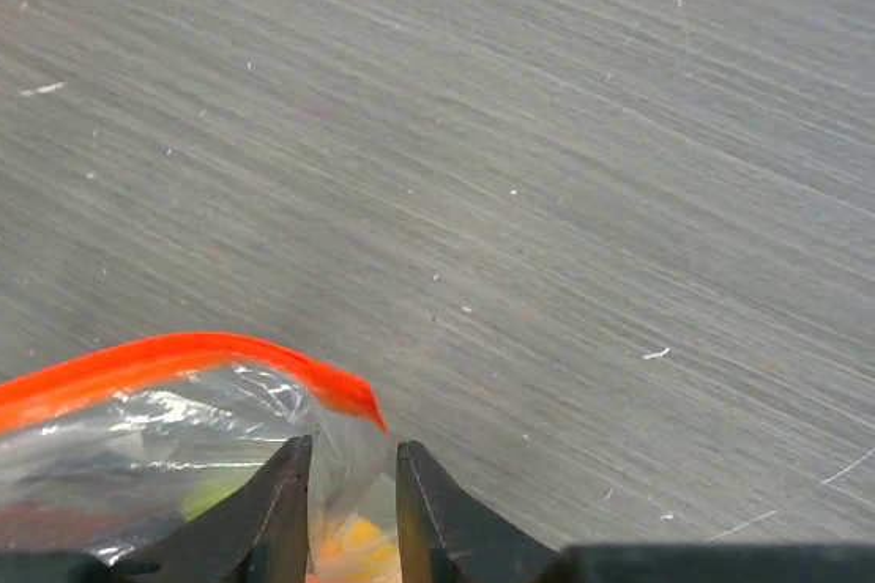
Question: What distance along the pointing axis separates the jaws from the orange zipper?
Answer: 93 millimetres

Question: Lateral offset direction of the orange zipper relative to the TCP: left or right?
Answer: left

